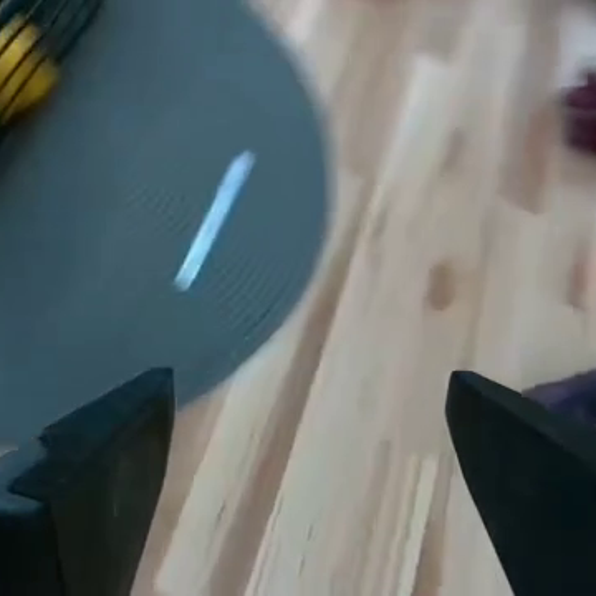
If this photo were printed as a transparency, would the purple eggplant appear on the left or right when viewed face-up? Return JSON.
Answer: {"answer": "right"}
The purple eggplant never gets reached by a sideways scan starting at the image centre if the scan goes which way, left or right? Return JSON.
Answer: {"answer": "left"}
